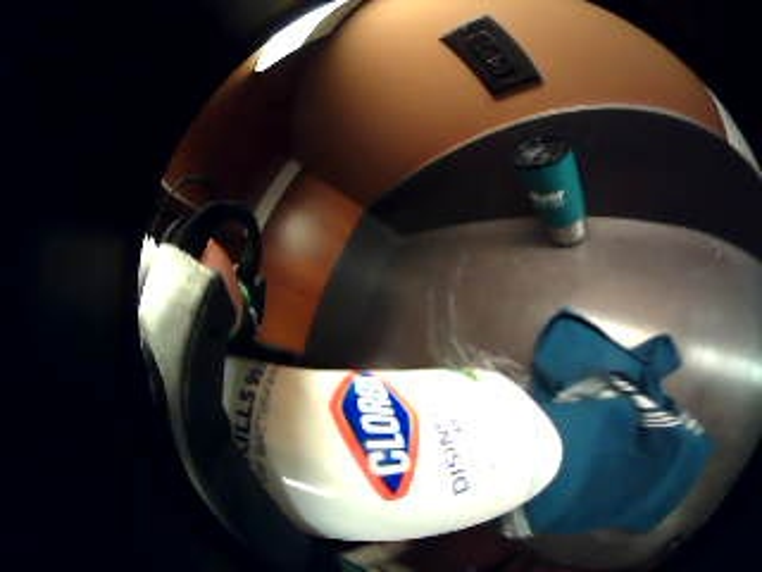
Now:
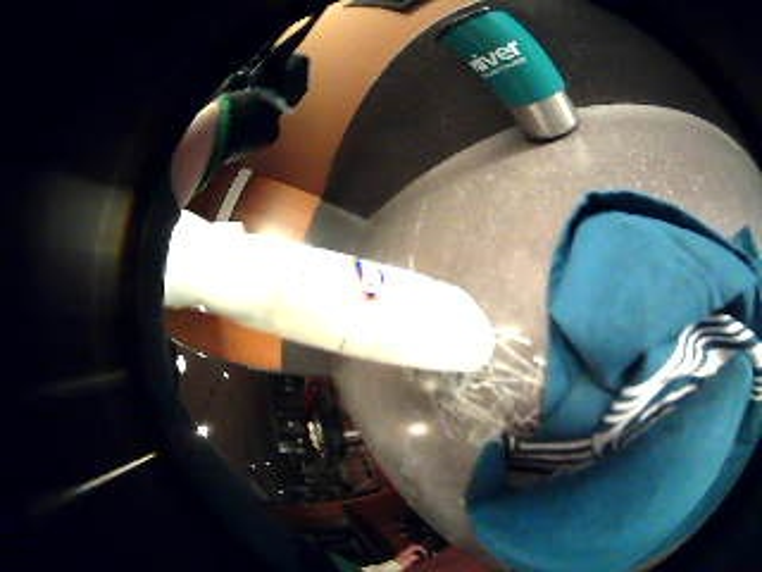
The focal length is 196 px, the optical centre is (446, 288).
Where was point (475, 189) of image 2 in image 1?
[504, 264]
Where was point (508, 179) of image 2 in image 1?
[528, 267]
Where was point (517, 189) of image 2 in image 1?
[534, 277]
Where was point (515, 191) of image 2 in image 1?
[532, 278]
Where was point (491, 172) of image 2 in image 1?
[518, 256]
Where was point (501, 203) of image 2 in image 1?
[521, 283]
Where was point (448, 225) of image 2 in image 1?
[482, 284]
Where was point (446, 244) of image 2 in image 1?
[478, 298]
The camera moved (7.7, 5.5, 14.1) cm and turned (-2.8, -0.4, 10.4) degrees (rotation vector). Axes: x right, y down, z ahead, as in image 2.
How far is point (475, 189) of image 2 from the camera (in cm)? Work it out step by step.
Same point in image 1: (504, 264)
Lens distortion: too large to triangulate
Depth ~ 28.3 cm
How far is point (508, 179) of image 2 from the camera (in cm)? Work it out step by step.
Same point in image 1: (528, 267)
Lens distortion: too large to triangulate
Depth ~ 23.3 cm
